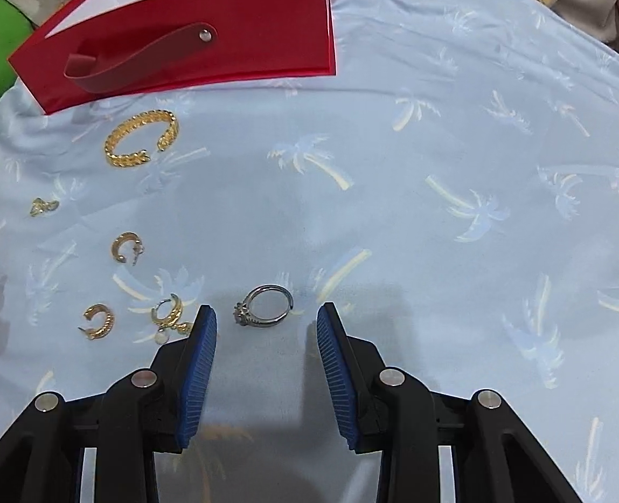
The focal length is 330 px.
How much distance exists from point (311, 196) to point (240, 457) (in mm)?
131

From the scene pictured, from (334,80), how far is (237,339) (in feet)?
0.684

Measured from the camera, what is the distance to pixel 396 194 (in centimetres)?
17.6

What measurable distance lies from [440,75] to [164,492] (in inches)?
13.24

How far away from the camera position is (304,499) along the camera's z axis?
10.0 centimetres

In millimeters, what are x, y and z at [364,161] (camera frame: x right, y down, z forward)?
(34, -52, 191)

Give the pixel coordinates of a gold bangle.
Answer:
(141, 136)

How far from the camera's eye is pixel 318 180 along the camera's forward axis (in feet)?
0.603

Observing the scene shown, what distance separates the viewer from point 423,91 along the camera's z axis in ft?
0.760

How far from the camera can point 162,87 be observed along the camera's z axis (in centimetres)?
25.1

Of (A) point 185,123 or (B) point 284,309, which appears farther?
(A) point 185,123

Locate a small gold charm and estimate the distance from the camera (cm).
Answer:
(43, 206), 18.6 cm

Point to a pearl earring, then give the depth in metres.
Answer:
(172, 319), 0.142 metres

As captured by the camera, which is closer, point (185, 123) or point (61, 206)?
point (61, 206)

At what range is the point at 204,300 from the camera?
14.7 centimetres

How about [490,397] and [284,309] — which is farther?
[284,309]

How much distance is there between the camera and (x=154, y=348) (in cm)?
13.4

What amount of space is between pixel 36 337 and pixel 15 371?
2.5 centimetres

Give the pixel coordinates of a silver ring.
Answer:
(265,305)

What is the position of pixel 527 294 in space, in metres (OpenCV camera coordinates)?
(0.110, 0.022, 0.140)

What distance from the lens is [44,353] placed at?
0.128 m
